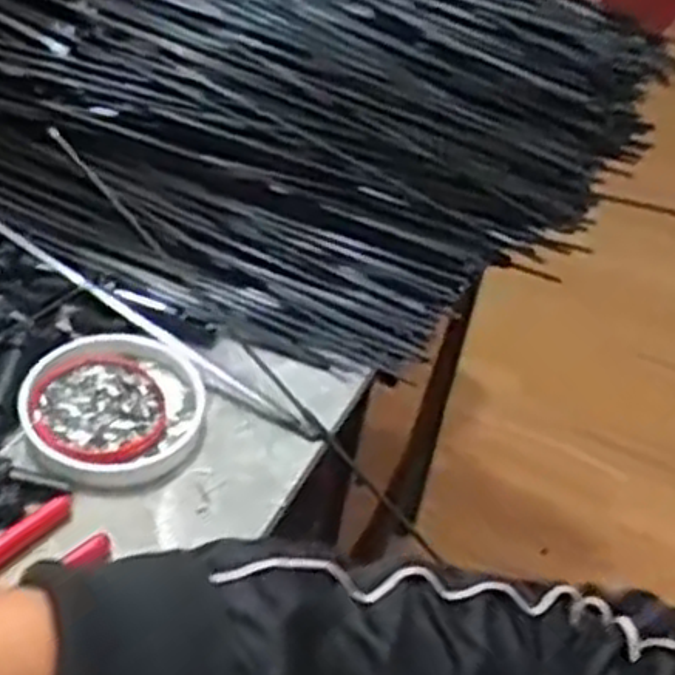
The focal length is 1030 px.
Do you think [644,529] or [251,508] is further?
[644,529]

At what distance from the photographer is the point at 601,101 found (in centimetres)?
67.4

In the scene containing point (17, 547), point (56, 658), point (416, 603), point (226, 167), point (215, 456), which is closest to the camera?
point (56, 658)

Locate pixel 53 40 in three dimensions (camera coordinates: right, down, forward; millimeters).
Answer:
(-174, -182, 629)

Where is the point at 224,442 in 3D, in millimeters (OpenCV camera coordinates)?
(-57, 53, 517)

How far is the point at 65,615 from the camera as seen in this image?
0.799 feet

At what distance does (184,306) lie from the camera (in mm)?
567

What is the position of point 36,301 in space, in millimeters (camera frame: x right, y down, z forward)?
(-171, -20, 575)

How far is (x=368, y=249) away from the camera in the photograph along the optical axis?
614 mm

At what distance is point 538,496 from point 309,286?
3.942 feet

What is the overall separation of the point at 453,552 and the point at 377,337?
1173 mm

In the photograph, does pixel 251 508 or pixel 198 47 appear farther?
pixel 198 47

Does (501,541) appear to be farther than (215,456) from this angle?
Yes

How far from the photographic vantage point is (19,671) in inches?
9.07

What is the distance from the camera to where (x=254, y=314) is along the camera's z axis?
1.878 ft

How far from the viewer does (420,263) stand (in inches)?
23.73

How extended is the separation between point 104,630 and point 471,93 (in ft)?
1.591

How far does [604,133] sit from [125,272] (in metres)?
0.317

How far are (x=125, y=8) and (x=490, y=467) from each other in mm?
1211

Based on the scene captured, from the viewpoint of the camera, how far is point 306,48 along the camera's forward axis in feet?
2.177

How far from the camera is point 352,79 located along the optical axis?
648 mm

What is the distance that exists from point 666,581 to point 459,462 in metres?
0.365

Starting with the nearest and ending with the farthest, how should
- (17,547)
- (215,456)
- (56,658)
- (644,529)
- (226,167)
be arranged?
(56,658), (17,547), (215,456), (226,167), (644,529)
